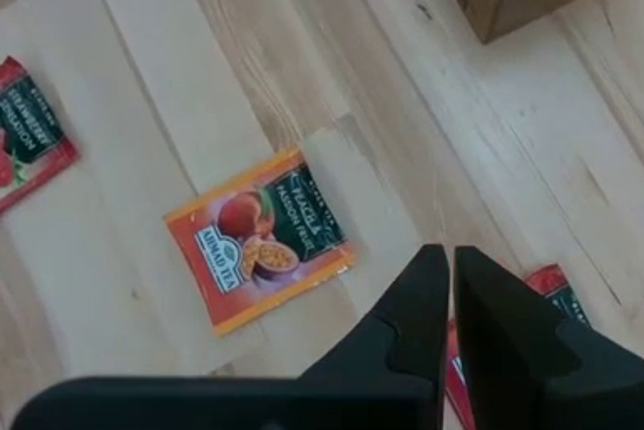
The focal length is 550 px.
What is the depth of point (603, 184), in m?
0.263
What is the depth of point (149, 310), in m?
0.264
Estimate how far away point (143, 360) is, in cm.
26.0
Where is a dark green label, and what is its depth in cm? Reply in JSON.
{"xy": [17, 109], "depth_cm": 27.8}
